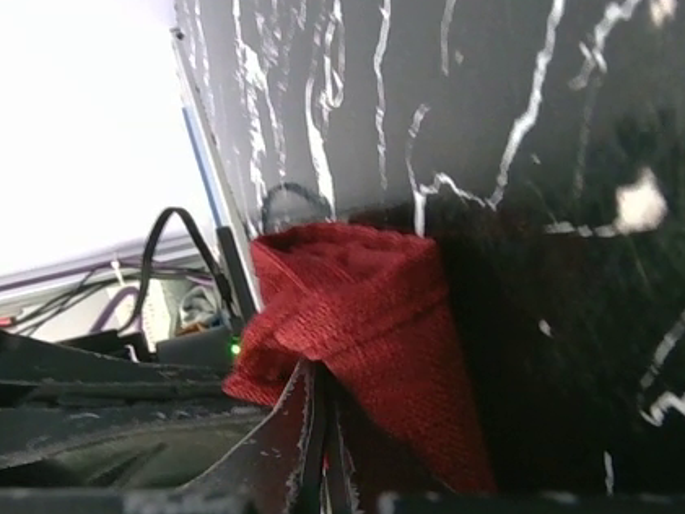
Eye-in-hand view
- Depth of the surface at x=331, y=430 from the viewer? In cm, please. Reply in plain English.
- The range from the camera to the surface at x=331, y=430 is 10.3 centimeters.
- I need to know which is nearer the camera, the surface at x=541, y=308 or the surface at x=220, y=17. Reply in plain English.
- Comparing how far the surface at x=541, y=308 and the surface at x=220, y=17 are from the camera, the nearer is the surface at x=541, y=308.
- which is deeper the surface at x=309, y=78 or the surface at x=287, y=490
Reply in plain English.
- Comparing how far the surface at x=309, y=78 and the surface at x=287, y=490 are from the camera, the farther is the surface at x=309, y=78.
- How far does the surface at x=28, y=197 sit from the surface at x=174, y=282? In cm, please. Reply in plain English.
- The estimated distance from the surface at x=28, y=197 to the surface at x=174, y=282 is 19.5 centimeters.
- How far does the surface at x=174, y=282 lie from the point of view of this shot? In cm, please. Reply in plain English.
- The surface at x=174, y=282 lies at roughly 78.4 centimeters from the camera.
